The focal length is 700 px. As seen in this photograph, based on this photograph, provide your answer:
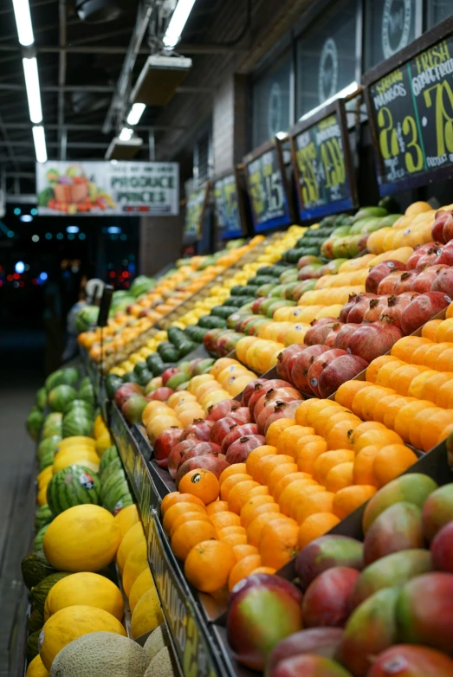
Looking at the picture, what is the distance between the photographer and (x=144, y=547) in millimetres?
2799

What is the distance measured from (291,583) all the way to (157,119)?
51.0ft

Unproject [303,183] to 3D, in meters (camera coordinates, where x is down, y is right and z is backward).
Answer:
(-1.38, 0.69, -6.25)

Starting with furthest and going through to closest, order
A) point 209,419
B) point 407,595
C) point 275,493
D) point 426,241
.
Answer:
point 426,241 > point 209,419 > point 275,493 > point 407,595

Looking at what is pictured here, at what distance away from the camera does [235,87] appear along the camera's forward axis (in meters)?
9.46

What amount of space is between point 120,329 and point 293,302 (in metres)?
3.32

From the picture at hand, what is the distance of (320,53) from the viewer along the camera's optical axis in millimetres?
7203

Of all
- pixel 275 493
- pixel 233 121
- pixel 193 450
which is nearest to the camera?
pixel 275 493

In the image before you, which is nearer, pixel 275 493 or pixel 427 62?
pixel 275 493

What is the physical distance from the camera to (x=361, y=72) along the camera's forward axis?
615 centimetres

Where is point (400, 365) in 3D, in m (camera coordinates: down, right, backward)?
(0.08, 0.52, -2.10)

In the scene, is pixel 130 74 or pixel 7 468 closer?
pixel 7 468

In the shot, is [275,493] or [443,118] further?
[443,118]

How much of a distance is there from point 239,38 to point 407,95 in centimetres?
429

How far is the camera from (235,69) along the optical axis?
9.25 m

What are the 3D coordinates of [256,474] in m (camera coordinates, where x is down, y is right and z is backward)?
(0.42, 0.09, -2.14)

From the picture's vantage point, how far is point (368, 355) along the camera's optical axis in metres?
2.43

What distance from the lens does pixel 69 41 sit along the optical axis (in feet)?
34.2

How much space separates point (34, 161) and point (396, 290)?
1963cm

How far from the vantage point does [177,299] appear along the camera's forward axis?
6.69 metres

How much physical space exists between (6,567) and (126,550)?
2.20 meters

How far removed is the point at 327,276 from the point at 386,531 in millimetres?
2854

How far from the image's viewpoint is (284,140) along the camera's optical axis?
261 inches
